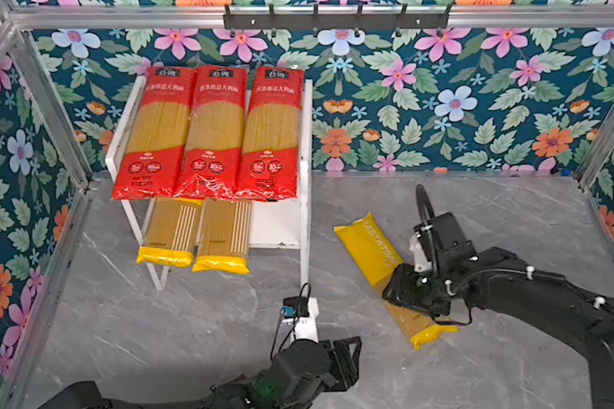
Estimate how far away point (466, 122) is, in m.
1.16
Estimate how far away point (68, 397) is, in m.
0.48
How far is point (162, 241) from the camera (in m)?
0.88
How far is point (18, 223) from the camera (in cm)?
103.4
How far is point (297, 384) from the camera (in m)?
0.65
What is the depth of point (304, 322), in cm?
77.7
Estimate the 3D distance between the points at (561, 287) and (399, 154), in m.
0.68
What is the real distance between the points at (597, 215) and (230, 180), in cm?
91.0
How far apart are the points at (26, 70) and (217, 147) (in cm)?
51.5
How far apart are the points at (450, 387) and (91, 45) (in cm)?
91.7
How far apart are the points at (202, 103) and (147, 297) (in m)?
0.42
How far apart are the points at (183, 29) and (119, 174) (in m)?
0.38
